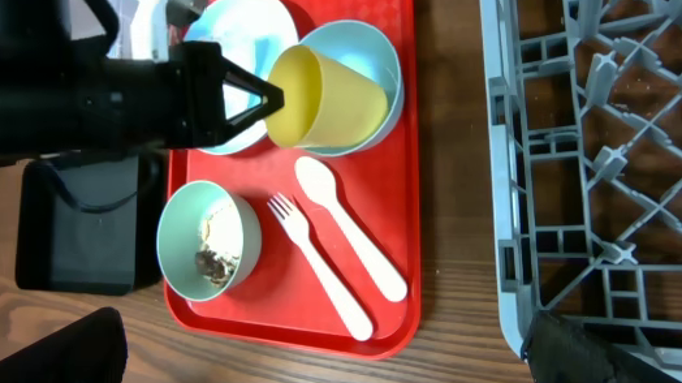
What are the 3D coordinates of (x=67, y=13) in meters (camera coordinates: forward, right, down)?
(0.207, -0.141, -0.091)

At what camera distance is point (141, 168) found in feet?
1.592

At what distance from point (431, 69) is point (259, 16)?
0.208m

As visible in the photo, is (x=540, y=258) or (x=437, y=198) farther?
(x=437, y=198)

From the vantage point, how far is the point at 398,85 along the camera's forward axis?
1.113 feet

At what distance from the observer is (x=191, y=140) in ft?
0.842

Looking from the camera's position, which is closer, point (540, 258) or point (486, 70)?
point (486, 70)

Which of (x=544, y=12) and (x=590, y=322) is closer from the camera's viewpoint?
(x=590, y=322)

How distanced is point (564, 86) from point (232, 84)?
24.7 centimetres

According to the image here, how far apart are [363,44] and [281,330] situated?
0.280m

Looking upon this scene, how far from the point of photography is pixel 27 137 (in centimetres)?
21.1

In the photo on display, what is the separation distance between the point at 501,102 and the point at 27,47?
256 mm

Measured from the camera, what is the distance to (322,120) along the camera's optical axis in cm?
30.2

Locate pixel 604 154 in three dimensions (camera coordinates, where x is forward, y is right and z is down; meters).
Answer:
(0.237, 0.146, -0.021)

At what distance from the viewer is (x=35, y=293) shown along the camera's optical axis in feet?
2.063

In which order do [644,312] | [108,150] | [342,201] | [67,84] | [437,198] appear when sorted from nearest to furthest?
[67,84], [108,150], [644,312], [437,198], [342,201]

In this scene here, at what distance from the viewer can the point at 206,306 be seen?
465 mm

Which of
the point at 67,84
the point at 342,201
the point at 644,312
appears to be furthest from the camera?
the point at 342,201

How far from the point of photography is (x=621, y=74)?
0.304 meters

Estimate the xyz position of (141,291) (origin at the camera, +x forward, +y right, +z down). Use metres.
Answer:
(0.520, -0.249, 0.124)

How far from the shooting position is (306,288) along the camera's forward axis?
40.8cm

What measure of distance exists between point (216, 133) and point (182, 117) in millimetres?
23

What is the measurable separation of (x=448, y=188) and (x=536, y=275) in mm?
94
